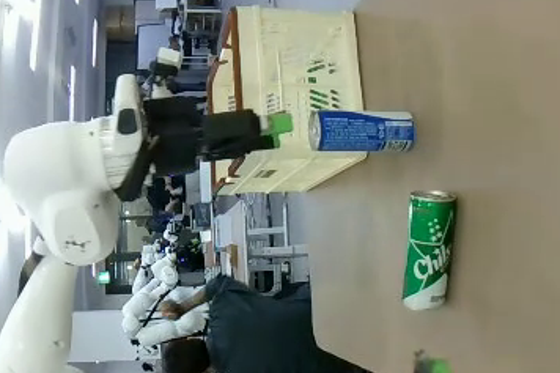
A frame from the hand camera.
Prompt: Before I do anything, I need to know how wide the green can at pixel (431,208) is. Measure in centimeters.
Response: 4.9cm

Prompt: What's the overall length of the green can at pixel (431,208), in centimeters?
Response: 13.5cm

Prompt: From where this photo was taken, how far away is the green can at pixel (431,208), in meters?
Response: 0.609m

